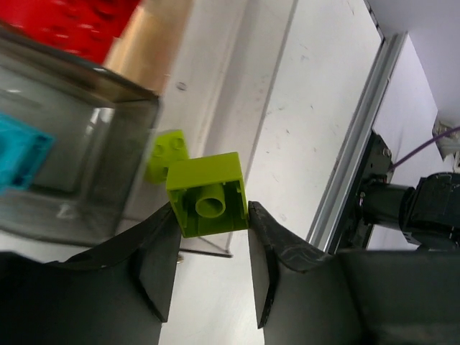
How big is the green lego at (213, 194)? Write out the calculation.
True size ≈ 3.2 cm
Edge pixels: (170, 202), (243, 189)
Apparent size = √((243 − 170)² + (202 − 189)²) = 74 px
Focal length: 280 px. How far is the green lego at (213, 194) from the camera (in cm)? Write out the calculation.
Distance from the camera = focal length × true size / apparent size = 280 × 3.2 / 74 = 12.1 cm
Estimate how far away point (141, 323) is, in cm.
7.9
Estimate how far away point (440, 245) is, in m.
0.319
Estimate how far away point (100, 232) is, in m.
0.137
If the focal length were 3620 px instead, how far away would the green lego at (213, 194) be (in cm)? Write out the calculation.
Distance from the camera = focal length × true size / apparent size = 3620 × 3.2 / 74 = 156.5 cm
